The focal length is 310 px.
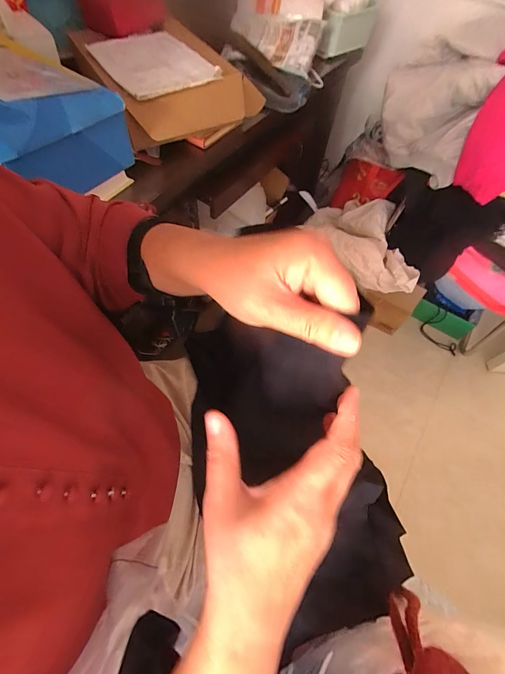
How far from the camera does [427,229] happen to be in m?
1.08

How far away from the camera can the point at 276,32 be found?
0.96 m

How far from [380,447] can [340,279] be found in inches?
49.46

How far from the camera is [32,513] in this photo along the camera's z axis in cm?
20.6

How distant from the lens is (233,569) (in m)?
0.19

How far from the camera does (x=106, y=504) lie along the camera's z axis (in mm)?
254

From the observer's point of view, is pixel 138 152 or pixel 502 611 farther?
pixel 502 611

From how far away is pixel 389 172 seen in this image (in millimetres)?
1131

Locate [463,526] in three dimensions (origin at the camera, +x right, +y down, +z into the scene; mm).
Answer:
(695, 623, 1031)

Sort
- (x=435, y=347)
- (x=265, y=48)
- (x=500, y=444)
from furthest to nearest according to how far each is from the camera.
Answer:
(x=435, y=347), (x=500, y=444), (x=265, y=48)

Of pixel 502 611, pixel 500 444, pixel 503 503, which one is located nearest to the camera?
pixel 502 611

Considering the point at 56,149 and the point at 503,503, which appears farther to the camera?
the point at 503,503

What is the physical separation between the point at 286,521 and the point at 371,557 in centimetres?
35.1

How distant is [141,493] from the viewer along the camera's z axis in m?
0.31

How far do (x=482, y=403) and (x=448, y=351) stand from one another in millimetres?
251

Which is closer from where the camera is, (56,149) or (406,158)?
(56,149)

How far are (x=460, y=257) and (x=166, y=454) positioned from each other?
3.640 ft

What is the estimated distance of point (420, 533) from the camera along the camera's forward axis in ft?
3.39

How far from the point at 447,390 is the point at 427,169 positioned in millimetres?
891

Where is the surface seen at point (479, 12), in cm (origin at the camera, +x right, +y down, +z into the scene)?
(80.4, -115.1, 111.0)

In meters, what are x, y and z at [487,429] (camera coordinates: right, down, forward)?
(0.928, 0.364, 1.238)

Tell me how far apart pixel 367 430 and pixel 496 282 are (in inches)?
27.85

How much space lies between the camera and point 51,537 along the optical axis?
21.1cm
